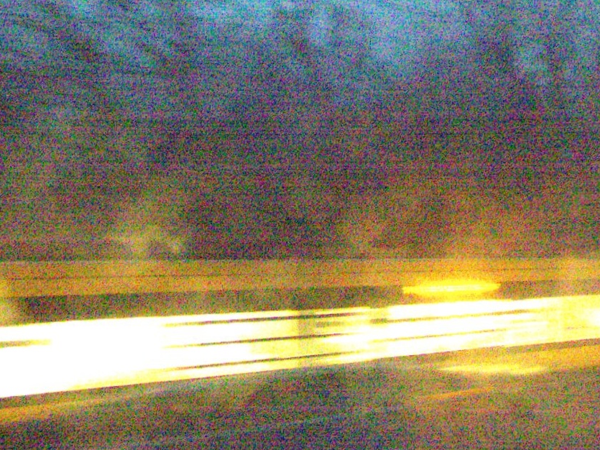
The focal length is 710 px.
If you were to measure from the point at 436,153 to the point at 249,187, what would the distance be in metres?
9.20

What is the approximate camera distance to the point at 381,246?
14.8 meters

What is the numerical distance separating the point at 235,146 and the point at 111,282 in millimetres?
21973

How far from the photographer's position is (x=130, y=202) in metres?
33.6

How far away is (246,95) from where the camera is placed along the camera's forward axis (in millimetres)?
33017

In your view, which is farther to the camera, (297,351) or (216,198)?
(216,198)

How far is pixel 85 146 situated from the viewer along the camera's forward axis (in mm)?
32773

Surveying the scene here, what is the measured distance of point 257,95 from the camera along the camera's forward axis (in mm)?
29055

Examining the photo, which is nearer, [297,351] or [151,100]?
[297,351]

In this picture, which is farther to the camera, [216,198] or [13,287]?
[216,198]

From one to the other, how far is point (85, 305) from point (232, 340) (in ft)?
8.56

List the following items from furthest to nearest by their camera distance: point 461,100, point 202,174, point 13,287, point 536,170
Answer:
1. point 536,170
2. point 202,174
3. point 461,100
4. point 13,287

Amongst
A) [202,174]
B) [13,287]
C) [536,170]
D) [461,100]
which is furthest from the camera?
[536,170]

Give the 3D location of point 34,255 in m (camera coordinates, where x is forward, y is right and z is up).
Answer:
(10.67, -4.08, -0.45)

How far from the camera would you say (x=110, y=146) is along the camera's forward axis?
28568 millimetres

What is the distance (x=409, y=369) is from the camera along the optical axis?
25.8ft

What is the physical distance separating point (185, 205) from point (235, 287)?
69.1 feet

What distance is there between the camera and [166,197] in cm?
2778

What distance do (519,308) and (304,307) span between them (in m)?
4.06

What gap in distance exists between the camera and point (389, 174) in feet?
114

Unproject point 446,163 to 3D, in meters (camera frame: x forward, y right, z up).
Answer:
(34.49, 7.00, 2.84)

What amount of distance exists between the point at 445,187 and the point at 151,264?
23.2m

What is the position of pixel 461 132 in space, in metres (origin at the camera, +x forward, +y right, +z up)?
(35.05, 7.85, 4.32)
